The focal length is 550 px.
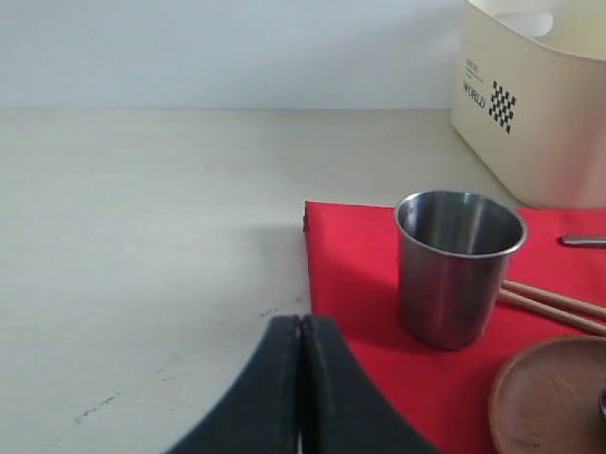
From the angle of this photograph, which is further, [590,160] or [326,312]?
[590,160]

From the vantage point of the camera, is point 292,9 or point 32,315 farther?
point 292,9

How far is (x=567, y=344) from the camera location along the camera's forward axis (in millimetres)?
327

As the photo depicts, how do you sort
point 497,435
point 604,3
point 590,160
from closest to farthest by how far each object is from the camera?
1. point 497,435
2. point 590,160
3. point 604,3

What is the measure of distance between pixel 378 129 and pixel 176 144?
0.224 meters

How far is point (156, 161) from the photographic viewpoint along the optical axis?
1.819ft

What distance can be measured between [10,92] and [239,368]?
0.492 metres

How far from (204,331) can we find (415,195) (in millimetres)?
163

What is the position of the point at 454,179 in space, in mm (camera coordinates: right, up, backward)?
(146, 46, -530)

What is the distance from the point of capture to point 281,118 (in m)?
0.640

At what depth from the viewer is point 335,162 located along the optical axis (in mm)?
554

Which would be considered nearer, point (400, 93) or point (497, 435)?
point (497, 435)

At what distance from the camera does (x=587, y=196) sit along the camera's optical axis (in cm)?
46.5

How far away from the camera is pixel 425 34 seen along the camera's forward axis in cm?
61.7

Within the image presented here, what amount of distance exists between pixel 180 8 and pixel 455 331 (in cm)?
45.4

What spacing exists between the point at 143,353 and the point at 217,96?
38.3 cm

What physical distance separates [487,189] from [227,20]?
0.330 metres

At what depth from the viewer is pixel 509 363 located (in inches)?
12.30

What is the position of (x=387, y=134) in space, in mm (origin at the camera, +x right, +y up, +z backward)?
(94, 103, -608)

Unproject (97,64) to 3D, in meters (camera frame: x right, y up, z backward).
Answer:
(-0.234, 0.186, -0.623)

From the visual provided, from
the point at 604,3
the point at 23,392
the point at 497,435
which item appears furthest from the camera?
the point at 604,3

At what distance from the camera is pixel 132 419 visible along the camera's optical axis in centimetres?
30.8

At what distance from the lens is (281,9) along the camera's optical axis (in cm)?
59.5
